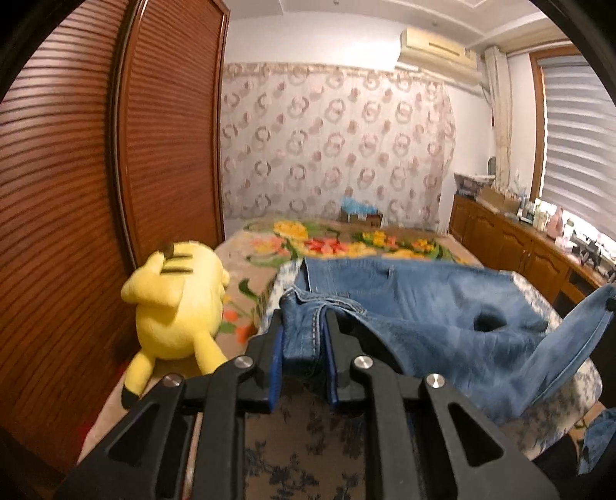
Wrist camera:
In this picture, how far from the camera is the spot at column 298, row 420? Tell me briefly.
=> I'd say 20.1 cm.
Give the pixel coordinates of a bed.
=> column 246, row 277
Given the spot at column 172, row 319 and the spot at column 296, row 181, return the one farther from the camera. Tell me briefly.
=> The spot at column 296, row 181.
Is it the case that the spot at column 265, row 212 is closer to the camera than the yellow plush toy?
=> No.
